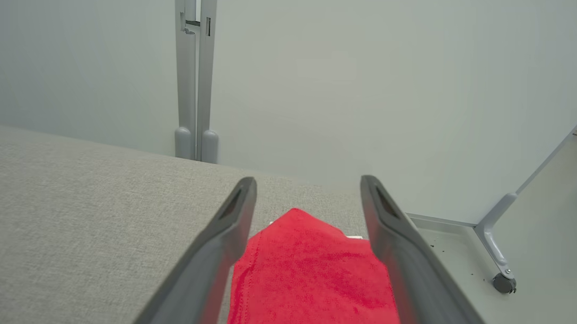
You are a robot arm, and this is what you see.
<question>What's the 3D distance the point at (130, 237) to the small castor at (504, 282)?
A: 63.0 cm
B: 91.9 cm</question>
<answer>B: 91.9 cm</answer>
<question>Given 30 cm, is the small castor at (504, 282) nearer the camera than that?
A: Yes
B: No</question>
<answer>B: No</answer>
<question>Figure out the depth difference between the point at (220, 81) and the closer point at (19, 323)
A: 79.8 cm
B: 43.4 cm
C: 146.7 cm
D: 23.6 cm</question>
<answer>B: 43.4 cm</answer>
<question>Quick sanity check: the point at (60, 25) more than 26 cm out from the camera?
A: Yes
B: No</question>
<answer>A: Yes</answer>
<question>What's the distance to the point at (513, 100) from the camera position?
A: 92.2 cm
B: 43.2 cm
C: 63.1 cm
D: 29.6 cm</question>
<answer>C: 63.1 cm</answer>
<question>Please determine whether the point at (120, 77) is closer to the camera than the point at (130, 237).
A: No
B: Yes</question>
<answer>A: No</answer>
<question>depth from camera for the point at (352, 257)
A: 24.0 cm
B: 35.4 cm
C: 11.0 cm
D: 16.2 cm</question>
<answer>A: 24.0 cm</answer>
